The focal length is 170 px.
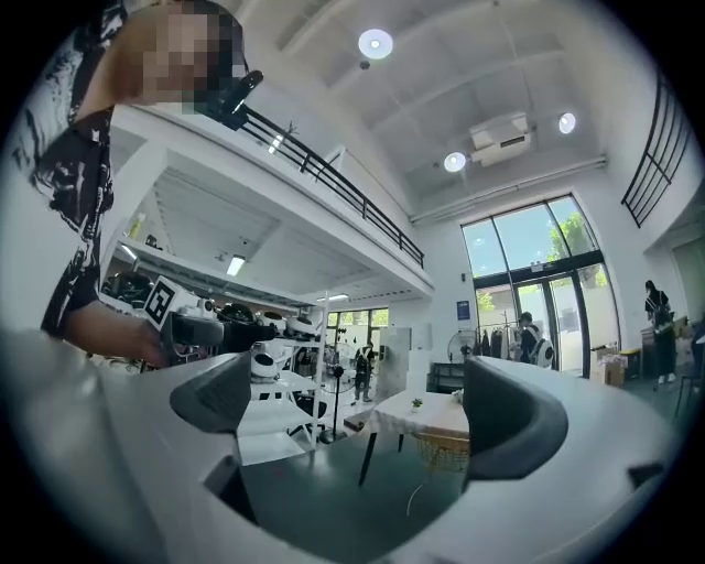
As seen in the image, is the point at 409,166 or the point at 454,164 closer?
the point at 454,164

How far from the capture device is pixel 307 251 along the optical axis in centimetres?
298.9

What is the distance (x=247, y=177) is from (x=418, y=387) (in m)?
4.89

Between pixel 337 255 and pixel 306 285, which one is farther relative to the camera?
pixel 306 285

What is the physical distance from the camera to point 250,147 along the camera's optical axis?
1.25m

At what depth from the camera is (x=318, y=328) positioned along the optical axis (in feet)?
6.15

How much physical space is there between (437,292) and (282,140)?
16.128ft

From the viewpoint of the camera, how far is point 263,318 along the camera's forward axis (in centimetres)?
147.1

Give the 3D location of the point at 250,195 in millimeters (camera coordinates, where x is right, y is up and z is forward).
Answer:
(-1021, 839, 1426)

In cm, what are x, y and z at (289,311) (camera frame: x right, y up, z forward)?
(-86.0, -44.6, 217.8)

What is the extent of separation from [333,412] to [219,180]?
13.477 feet

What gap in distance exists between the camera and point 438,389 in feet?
10.98

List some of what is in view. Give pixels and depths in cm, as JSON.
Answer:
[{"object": "table", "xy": [424, 418], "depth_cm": 84.8}]

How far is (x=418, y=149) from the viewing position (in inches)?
142.51

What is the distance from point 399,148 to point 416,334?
4948mm

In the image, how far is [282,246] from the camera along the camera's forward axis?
2.78m

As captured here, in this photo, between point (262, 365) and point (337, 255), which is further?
point (337, 255)

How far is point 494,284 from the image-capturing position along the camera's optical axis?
3.54 metres
